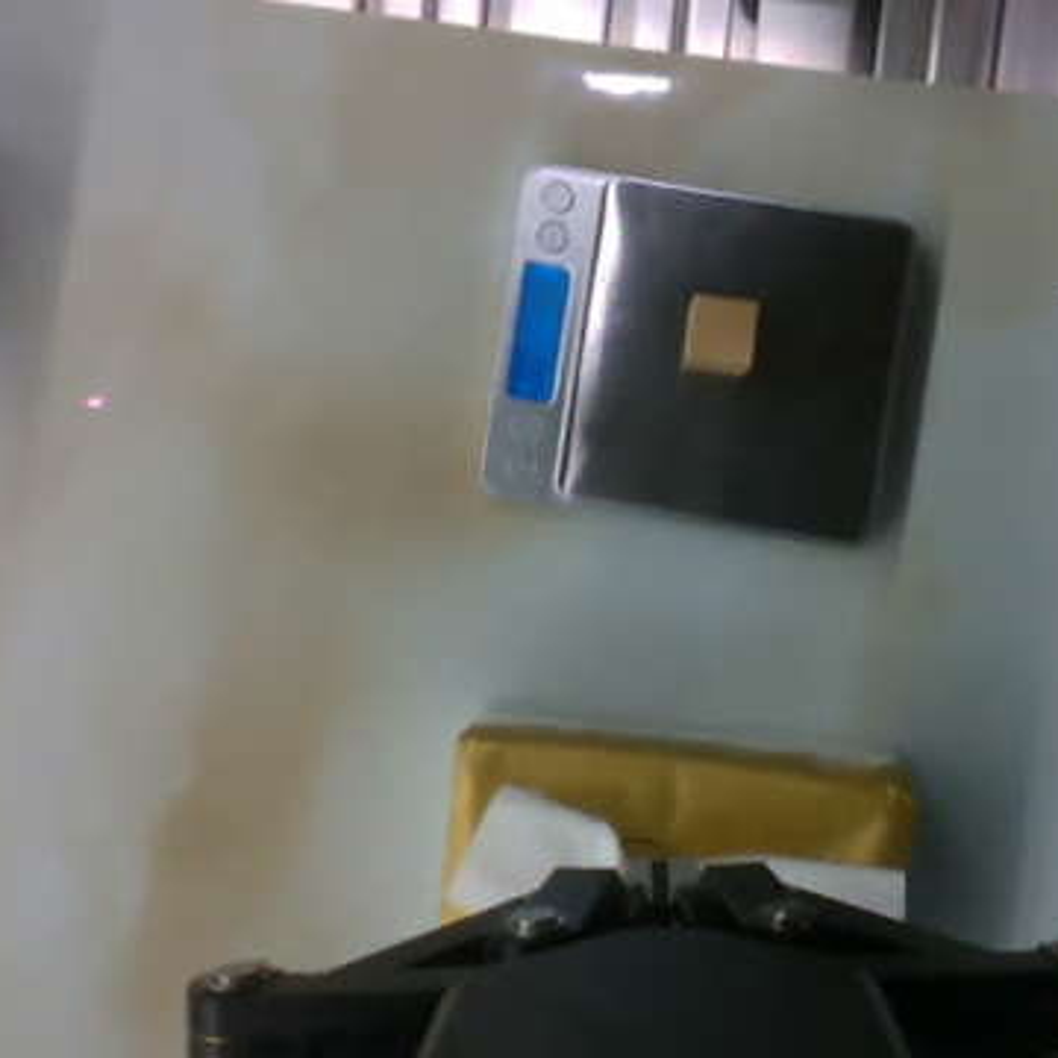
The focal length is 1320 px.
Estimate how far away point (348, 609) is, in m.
0.419
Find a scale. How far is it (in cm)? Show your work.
Location: (697, 380)
Edges: (505, 328), (903, 384)
Span in the image = √((903 - 505)² + (384 - 328)²) = 402 px
Real span ≈ 12.5 cm
Distance from the camera = focal length × real span / span in the image = 1320 × 12.5 / 402 = 41.0 cm
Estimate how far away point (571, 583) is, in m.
0.422
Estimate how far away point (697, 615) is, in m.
0.424
